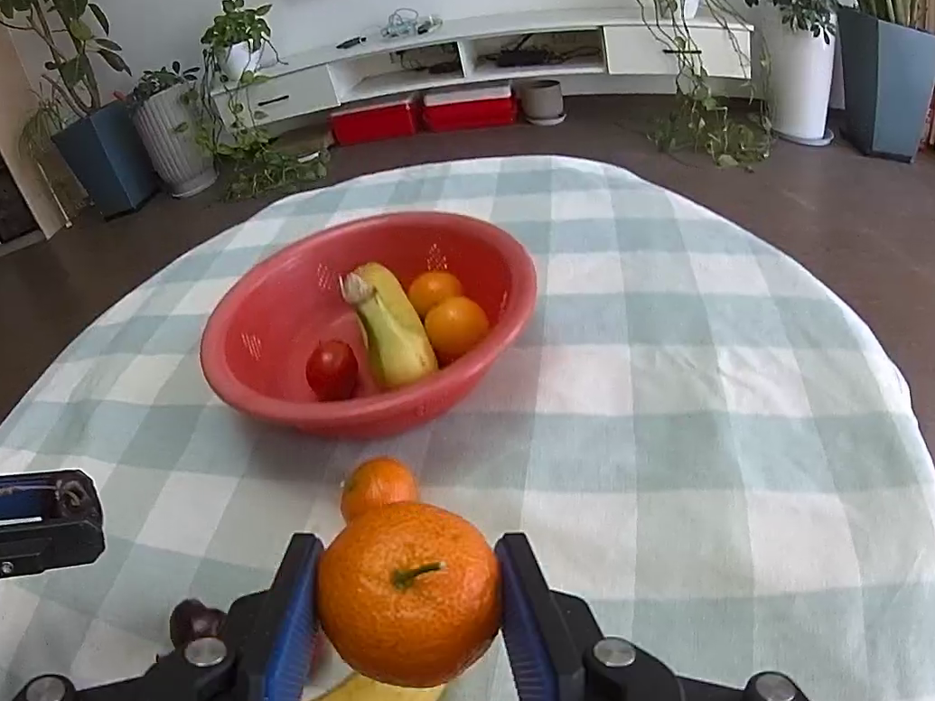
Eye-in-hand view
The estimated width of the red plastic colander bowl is 184 mm.
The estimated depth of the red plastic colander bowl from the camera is 348 mm.
